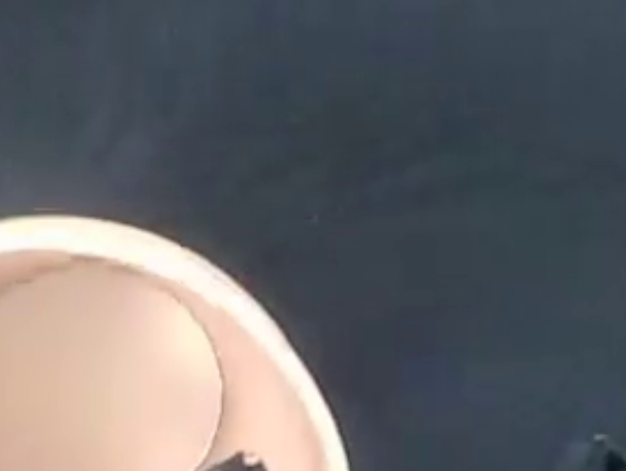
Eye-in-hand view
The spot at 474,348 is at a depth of 24 cm.
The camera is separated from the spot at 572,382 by 24 cm.
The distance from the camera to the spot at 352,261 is 24 cm.
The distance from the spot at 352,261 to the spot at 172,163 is 5 cm.
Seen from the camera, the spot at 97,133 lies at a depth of 23 cm.
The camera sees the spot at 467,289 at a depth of 24 cm.
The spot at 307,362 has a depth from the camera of 24 cm.
